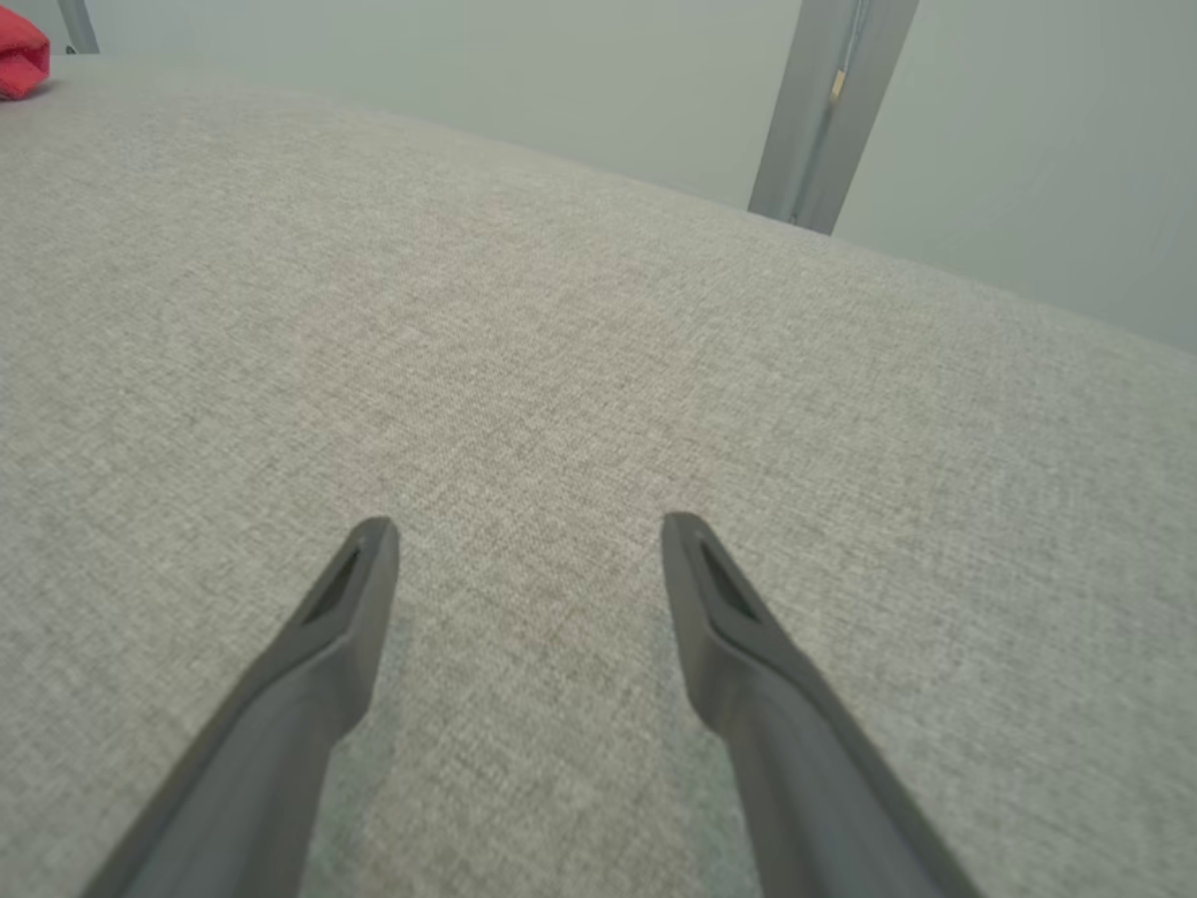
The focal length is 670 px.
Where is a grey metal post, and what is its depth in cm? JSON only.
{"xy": [827, 107], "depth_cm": 49.1}
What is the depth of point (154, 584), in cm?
12.1
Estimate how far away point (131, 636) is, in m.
0.11
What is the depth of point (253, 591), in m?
0.12
